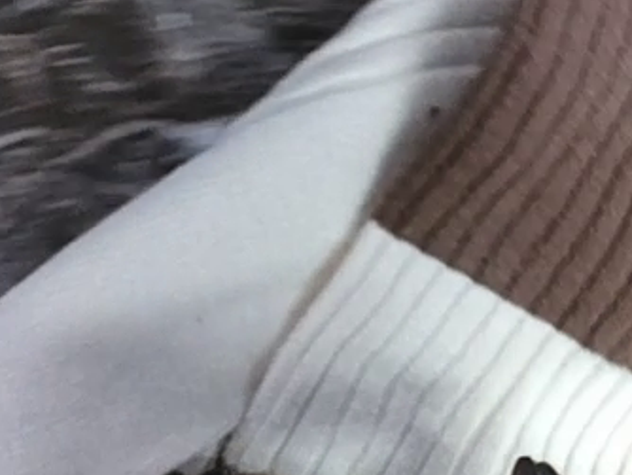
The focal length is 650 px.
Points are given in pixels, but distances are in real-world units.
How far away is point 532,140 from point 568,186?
1.0cm

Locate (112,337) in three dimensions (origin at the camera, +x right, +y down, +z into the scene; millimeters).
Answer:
(-29, 15, 89)

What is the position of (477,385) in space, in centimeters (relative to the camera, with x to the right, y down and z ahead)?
(2.6, 2.4, 10.1)

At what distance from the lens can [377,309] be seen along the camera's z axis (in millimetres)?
98

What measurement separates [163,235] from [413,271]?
3.8cm

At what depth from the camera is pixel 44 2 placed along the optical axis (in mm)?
94

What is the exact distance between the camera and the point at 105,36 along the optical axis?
9.7cm

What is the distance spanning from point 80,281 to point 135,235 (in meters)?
0.010

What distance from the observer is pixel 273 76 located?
104 millimetres

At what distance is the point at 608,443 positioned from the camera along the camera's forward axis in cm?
11.1

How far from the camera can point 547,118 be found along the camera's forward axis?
0.328 ft

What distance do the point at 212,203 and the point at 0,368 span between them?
0.132 feet

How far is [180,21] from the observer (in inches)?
3.94

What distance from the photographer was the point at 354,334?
0.319 ft

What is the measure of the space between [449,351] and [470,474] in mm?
22

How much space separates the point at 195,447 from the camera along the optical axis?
9.3 centimetres

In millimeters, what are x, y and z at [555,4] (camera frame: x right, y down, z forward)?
(40, -39, 99)
